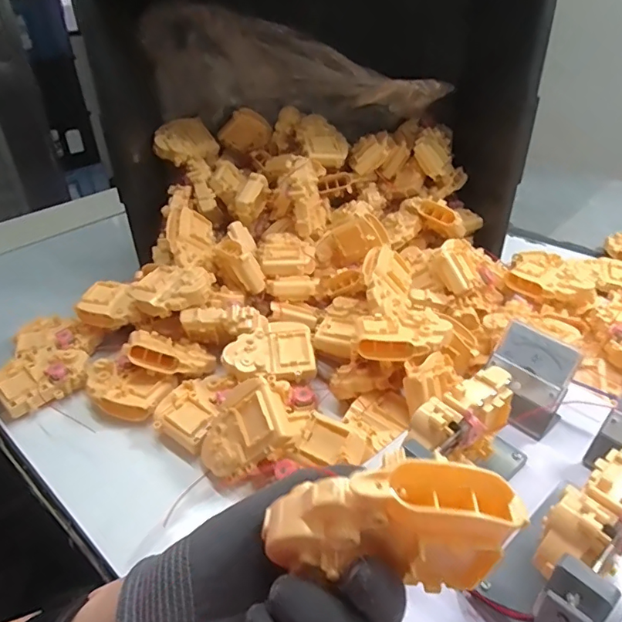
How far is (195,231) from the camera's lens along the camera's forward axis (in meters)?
0.613

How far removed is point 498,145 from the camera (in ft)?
2.258

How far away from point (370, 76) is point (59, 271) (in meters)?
0.559

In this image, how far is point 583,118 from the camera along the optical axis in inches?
92.33

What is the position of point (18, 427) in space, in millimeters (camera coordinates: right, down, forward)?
(-308, 122, 514)

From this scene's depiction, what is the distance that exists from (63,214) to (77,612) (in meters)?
0.852

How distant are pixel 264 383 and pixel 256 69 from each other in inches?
18.66

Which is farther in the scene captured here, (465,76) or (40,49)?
(40,49)

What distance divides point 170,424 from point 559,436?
358mm

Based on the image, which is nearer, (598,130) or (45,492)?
(45,492)

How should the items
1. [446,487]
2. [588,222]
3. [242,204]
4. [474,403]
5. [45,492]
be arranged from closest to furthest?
[446,487]
[474,403]
[45,492]
[242,204]
[588,222]

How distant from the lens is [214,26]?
2.119 ft

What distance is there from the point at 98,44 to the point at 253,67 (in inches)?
7.83

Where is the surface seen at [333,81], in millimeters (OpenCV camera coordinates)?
(32, -325, 691)

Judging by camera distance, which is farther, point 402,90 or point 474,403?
point 402,90

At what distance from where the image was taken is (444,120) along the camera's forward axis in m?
0.819

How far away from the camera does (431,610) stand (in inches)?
11.64

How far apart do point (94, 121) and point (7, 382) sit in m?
1.640

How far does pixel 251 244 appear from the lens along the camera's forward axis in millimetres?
674

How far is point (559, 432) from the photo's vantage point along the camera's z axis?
413 millimetres

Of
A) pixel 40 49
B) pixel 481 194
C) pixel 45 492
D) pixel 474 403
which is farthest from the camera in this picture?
pixel 40 49

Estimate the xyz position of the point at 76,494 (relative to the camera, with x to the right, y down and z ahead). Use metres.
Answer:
(-0.222, 0.173, 0.462)

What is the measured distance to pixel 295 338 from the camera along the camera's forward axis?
0.538 m
